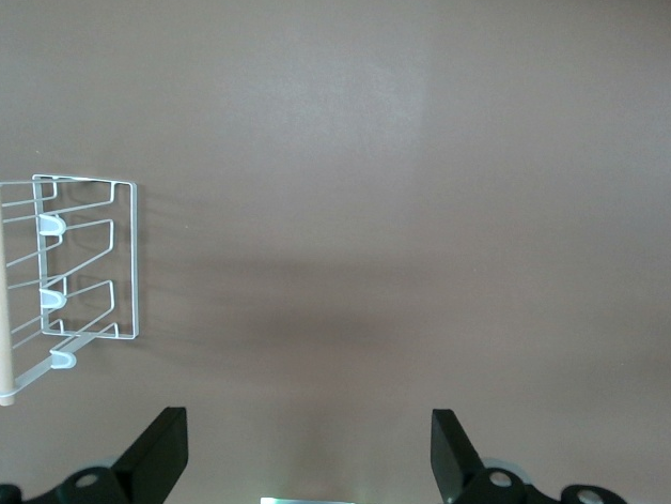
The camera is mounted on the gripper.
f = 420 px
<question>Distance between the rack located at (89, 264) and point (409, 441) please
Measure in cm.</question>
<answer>56.1</answer>
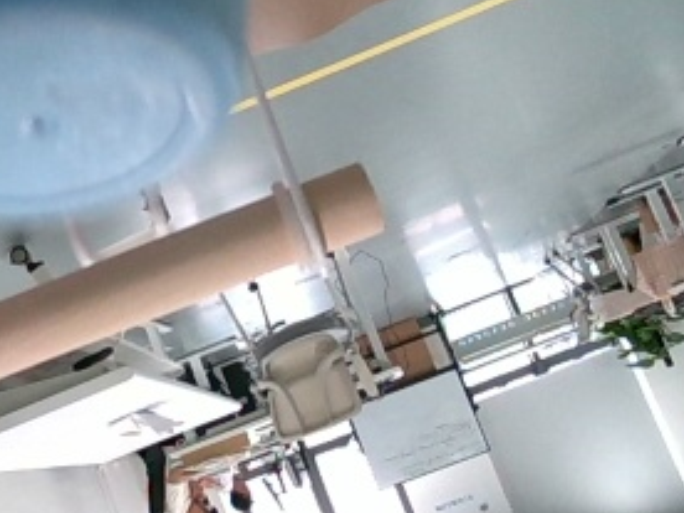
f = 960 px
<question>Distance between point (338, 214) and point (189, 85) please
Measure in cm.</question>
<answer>4.1</answer>
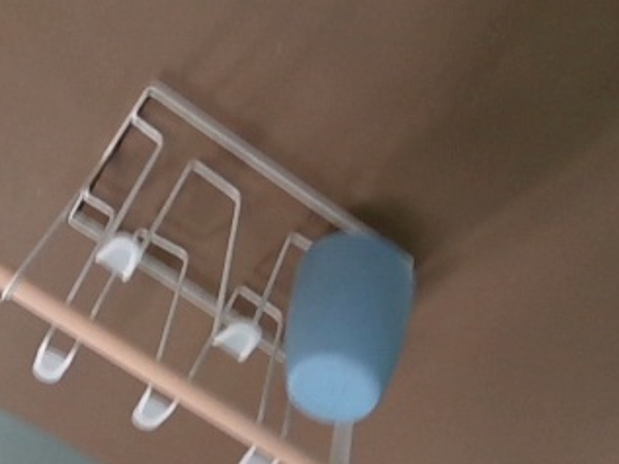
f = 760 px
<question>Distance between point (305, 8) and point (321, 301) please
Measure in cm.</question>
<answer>17.7</answer>
